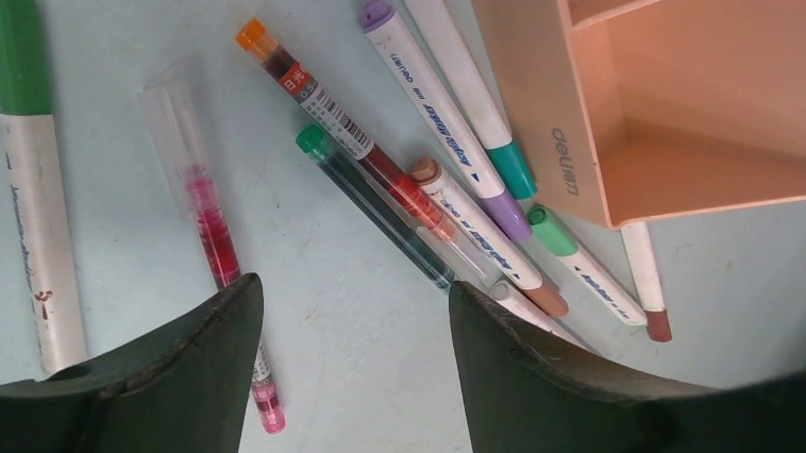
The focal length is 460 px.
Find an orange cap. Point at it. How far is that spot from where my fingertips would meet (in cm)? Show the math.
Where the fingertips would meet: at (352, 293), depth: about 14.9 cm
Orange cap: at (256, 40), depth: about 14.3 cm
Forward = object depth - fingertip depth = 14.3 - 14.9 = -0.6 cm
Right of the fingertips: about -3.0 cm
Down from the fingertips: about -8.0 cm
Distance = sqrt(forward^2 + right^2 + down^2) = sqrt((-0.6)^2 + (-3.0)^2 + (-8.0)^2) = 8.6 cm
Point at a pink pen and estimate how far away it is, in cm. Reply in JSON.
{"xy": [165, 99], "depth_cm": 13.9}
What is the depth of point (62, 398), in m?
0.053
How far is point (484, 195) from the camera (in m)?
0.198
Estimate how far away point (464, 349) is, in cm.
12.8
